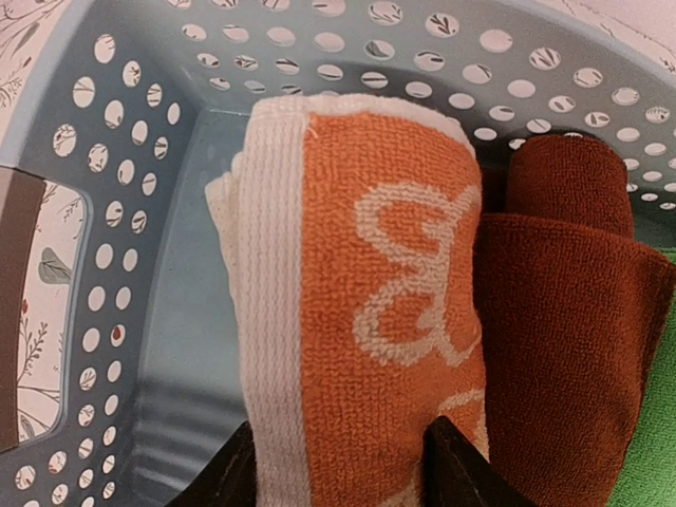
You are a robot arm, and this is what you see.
<question>What depth would a depth sensor at the camera report for the spot at pixel (x=550, y=443)?</question>
<answer>Roughly 9 centimeters.</answer>
<question>Which object lies further away from the lens, the spot at pixel (x=414, y=101) or the spot at pixel (x=76, y=168)?</question>
<answer>The spot at pixel (x=414, y=101).</answer>
<question>depth of the spot at pixel (x=233, y=447)</question>
<answer>Roughly 7 centimeters.</answer>
<question>Give the depth of the spot at pixel (x=243, y=124) relative to the camera.</question>
<answer>Roughly 14 centimeters.</answer>
